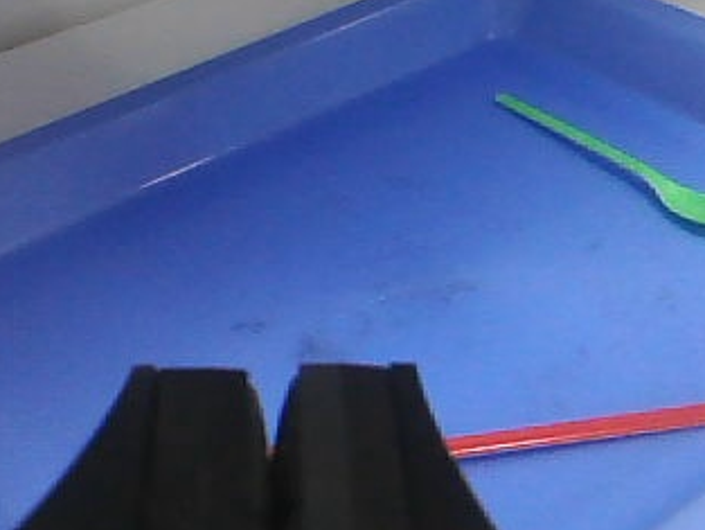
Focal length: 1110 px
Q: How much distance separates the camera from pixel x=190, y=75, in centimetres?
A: About 41.4 cm
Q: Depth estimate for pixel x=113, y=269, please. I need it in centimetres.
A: About 36.9 cm
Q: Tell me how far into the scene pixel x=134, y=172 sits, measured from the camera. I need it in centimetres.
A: About 40.2 cm
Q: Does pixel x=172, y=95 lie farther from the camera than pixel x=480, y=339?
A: Yes
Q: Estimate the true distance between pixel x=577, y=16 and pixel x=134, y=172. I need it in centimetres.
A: About 19.2 cm
